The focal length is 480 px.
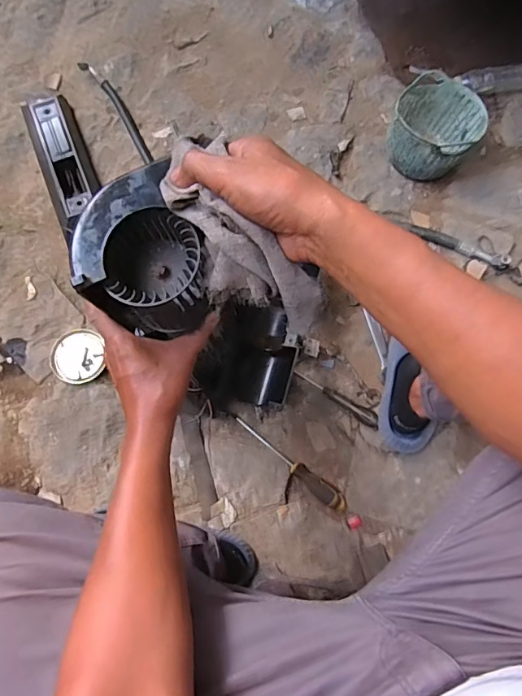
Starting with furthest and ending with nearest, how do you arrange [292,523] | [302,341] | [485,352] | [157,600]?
1. [302,341]
2. [292,523]
3. [157,600]
4. [485,352]

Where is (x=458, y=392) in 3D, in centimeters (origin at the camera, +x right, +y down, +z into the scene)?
(13.3, 3.0, 32.6)

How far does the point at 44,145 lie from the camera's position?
39.09 inches

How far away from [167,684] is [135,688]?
21 mm

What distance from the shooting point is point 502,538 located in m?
0.432

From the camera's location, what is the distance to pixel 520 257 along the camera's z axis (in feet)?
3.338

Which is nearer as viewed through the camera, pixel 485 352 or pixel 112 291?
pixel 485 352

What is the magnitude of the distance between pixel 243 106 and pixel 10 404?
820mm

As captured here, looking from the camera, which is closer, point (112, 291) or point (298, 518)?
point (112, 291)

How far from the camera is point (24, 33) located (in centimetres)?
115.6

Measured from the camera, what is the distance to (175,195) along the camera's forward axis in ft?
1.210

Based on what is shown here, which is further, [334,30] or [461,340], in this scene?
[334,30]

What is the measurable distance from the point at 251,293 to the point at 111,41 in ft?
3.597

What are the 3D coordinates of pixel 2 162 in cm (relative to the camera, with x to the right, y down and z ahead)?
(-56.3, -40.4, 105.0)

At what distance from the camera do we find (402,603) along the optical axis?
1.439ft

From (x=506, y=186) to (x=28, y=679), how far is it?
117.3 cm

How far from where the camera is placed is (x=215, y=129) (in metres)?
1.081

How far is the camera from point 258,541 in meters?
0.821

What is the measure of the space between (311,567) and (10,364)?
66.3cm

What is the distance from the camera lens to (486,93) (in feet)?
3.719

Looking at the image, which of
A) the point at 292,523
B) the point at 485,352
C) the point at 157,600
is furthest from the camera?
the point at 292,523

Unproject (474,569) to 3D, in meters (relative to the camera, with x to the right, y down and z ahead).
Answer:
(0.191, 0.198, 0.432)

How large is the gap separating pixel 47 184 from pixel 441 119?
86.1 centimetres
